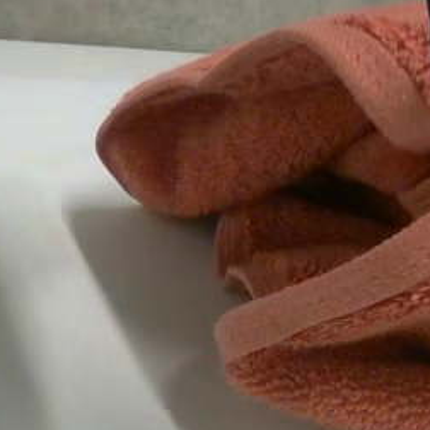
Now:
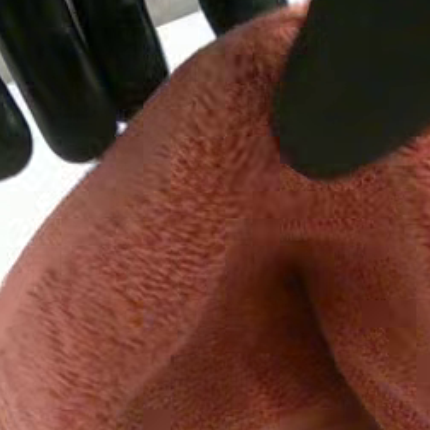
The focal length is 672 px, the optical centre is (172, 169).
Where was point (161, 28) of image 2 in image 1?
[110, 49]
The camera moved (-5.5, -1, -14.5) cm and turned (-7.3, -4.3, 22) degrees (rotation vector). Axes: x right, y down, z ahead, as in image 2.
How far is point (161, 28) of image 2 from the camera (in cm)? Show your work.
In image 1: (110, 49)
Lens distortion: small
Corrected for the turn = (110, 49) rotated by (7.3, 4.3, -22) degrees = (101, -15)
Shift in x = 101 - 161 = -60 px
Pixels from centre = 101 - 172 = -71 px
Depth = (focal length · move right - pixels from centre · move ahead) / shift = (672 · (-5.5) - (-71) · (-14.5)) / (-60) = (-3696 - 1029.5) / (-60) = -4725.5 / (-60) = 78.8 cm
